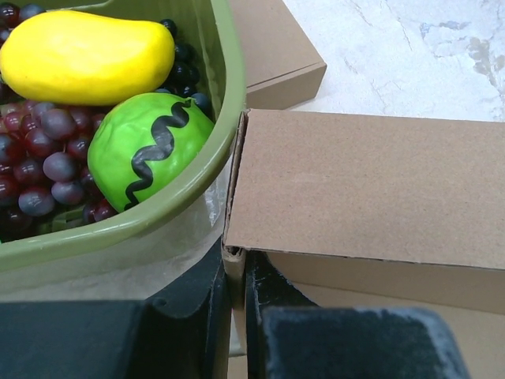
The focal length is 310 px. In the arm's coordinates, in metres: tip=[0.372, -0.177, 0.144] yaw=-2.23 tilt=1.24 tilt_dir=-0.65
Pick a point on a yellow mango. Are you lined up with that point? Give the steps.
Yellow mango: pixel (65, 57)
Going straight down, the gripper lands at: (240, 242)
Gap right in the picture ≈ -0.121 m
Gap up in the picture ≈ 0.128 m
Picture right, in the arm's axes = (cos(yaw), sin(yaw)) = (cos(-2.23), sin(-2.23)) = (-0.612, -0.790)
Picture up, in the arm's axes = (-sin(yaw), cos(yaw)) = (0.790, -0.612)
Move = gap right · picture right + gap up · picture up = -0.121 · (-0.612, -0.790) + 0.128 · (0.790, -0.612) = (0.175, 0.017) m
New position = tip + move = (0.372, -0.177) + (0.175, 0.017) = (0.547, -0.160) m
Length of the move = √(0.175² + 0.017²) = 0.176 m
Lined up (within 0.02 m)? 0.176 ≥ 0.02, so no
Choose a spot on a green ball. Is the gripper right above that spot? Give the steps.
Green ball: pixel (150, 137)
Going straight down, the gripper lands at: (240, 242)
Gap right in the picture ≈ -0.049 m
Gap up in the picture ≈ 0.055 m
Picture right, in the arm's axes = (cos(yaw), sin(yaw)) = (cos(-2.23), sin(-2.23)) = (-0.612, -0.790)
Picture up, in the arm's axes = (-sin(yaw), cos(yaw)) = (0.790, -0.612)
Move = gap right · picture right + gap up · picture up = -0.049 · (-0.612, -0.790) + 0.055 · (0.790, -0.612) = (0.073, 0.005) m
New position = tip + move = (0.372, -0.177) + (0.073, 0.005) = (0.445, -0.172) m
Length of the move = √(0.073² + 0.005²) = 0.073 m
Lined up (within 0.02 m)? 0.073 ≥ 0.02, so no
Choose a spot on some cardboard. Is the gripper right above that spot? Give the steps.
Cardboard: pixel (285, 67)
Going straight down, the gripper lands at: (240, 242)
Gap right in the picture ≈ 0.035 m
Gap up in the picture ≈ 0.184 m
Picture right, in the arm's axes = (cos(yaw), sin(yaw)) = (cos(-2.23), sin(-2.23)) = (-0.612, -0.790)
Picture up, in the arm's axes = (-sin(yaw), cos(yaw)) = (0.790, -0.612)
Move = gap right · picture right + gap up · picture up = 0.035 · (-0.612, -0.790) + 0.184 · (0.790, -0.612) = (0.124, -0.140) m
New position = tip + move = (0.372, -0.177) + (0.124, -0.140) = (0.496, -0.317) m
Length of the move = √(0.124² + (-0.140)²) = 0.187 m
Lined up (within 0.02 m)? 0.187 ≥ 0.02, so no
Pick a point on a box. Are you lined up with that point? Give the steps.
Box: pixel (381, 208)
Going straight down, the gripper lands at: (240, 242)
Gap right in the picture ≈ 0.049 m
Gap up in the picture ≈ -0.001 m
Picture right, in the arm's axes = (cos(yaw), sin(yaw)) = (cos(-2.23), sin(-2.23)) = (-0.612, -0.790)
Picture up, in the arm's axes = (-sin(yaw), cos(yaw)) = (0.790, -0.612)
Move = gap right · picture right + gap up · picture up = 0.049 · (-0.612, -0.790) + (-0.001) · (0.790, -0.612) = (-0.031, -0.038) m
New position = tip + move = (0.372, -0.177) + (-0.031, -0.038) = (0.341, -0.215) m
Length of the move = √((-0.031)² + (-0.038)²) = 0.049 m
Lined up (within 0.02 m)? 0.049 ≥ 0.02, so no
